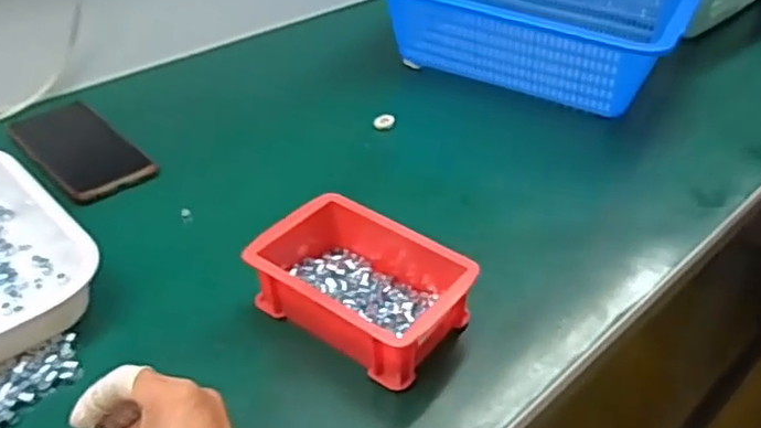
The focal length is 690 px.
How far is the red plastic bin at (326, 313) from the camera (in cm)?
51.1
